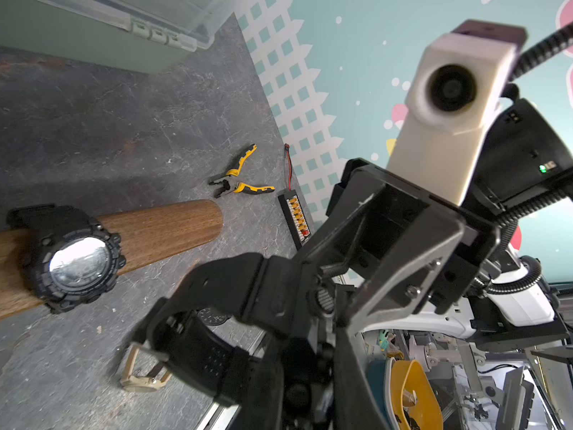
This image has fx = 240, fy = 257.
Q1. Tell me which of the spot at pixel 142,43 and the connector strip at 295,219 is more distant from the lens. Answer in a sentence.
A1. In terms of distance to the camera, between the spot at pixel 142,43 and the connector strip at 295,219 the larger belongs to the connector strip at 295,219.

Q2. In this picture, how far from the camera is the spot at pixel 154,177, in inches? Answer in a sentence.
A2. The spot at pixel 154,177 appears at a camera distance of 13.7 in.

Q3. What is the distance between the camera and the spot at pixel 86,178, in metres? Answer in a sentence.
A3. The range from the camera to the spot at pixel 86,178 is 0.284 m.

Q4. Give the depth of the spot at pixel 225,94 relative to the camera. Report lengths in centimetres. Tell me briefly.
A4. The depth of the spot at pixel 225,94 is 52.2 cm.

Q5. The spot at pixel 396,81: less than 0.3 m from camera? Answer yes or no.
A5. no

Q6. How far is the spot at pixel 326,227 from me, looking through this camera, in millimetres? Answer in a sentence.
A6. The z-distance from the camera to the spot at pixel 326,227 is 127 mm.

